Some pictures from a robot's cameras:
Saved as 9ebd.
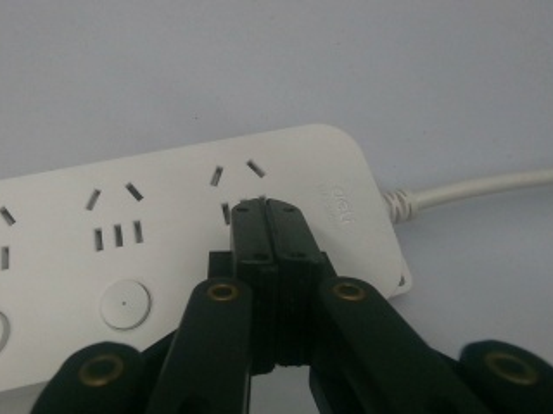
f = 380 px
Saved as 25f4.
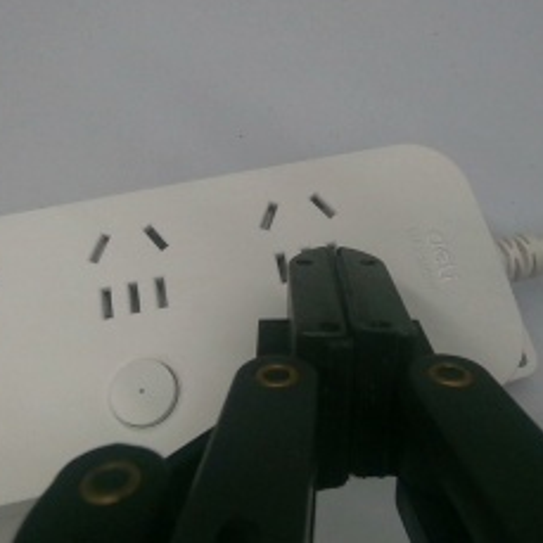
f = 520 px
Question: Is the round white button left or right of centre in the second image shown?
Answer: left

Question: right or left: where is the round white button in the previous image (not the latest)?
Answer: left

